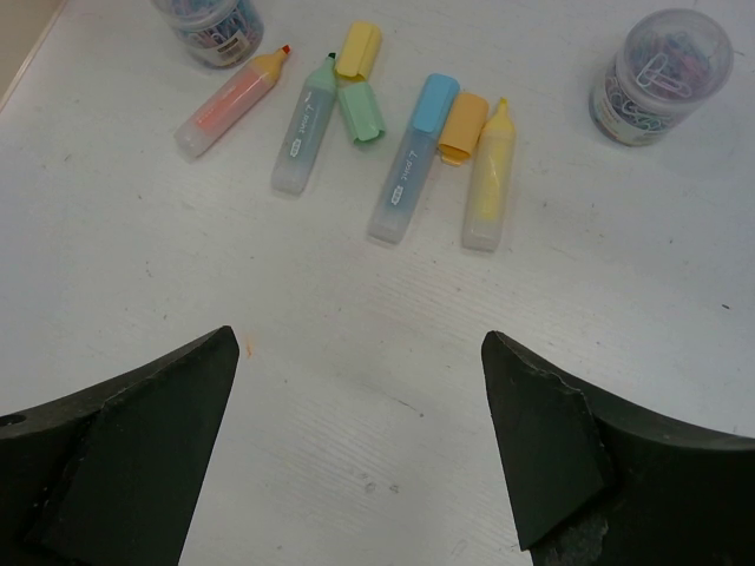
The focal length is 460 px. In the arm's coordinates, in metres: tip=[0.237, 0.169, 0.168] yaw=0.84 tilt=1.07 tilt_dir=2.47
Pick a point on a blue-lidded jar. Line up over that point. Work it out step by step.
Blue-lidded jar: pixel (218, 30)
Where the gripper would land: (391, 358)
Gap right in the picture: about -0.112 m
Gap up in the picture: about 0.211 m
Picture right, in the arm's axes = (cos(yaw), sin(yaw)) = (cos(0.84), sin(0.84)) = (0.667, 0.745)
Picture up, in the arm's axes = (-sin(yaw), cos(yaw)) = (-0.745, 0.667)
Move = gap right * picture right + gap up * picture up = -0.112 * (0.667, 0.745) + 0.211 * (-0.745, 0.667) = (-0.232, 0.057) m
Target = tip + move = (0.237, 0.169) + (-0.232, 0.057) = (0.005, 0.226) m
Length of the move = sqrt((-0.232)^2 + 0.057^2) = 0.239 m
Lined up to begin with (within 0.02 m)? 0.239 >= 0.02, so no
